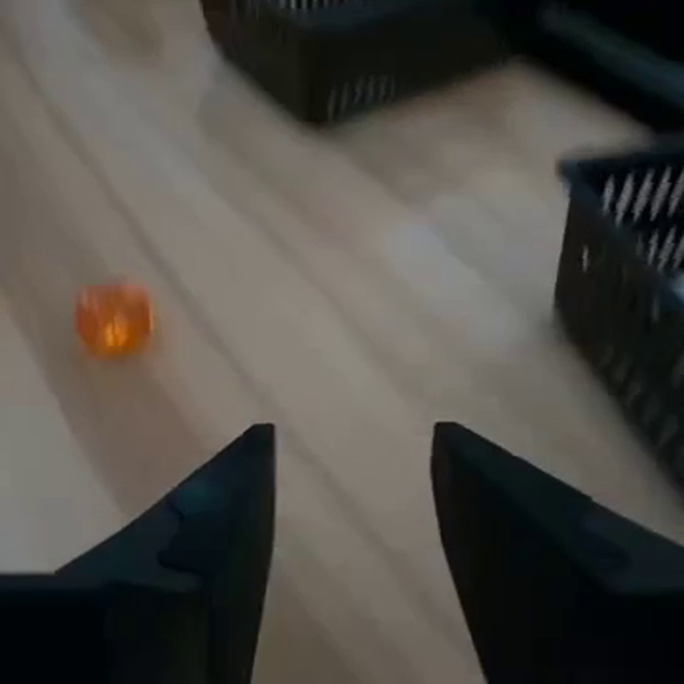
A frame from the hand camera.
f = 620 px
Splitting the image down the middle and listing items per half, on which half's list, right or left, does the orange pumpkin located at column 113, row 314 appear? left
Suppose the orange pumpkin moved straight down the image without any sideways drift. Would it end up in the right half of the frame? no
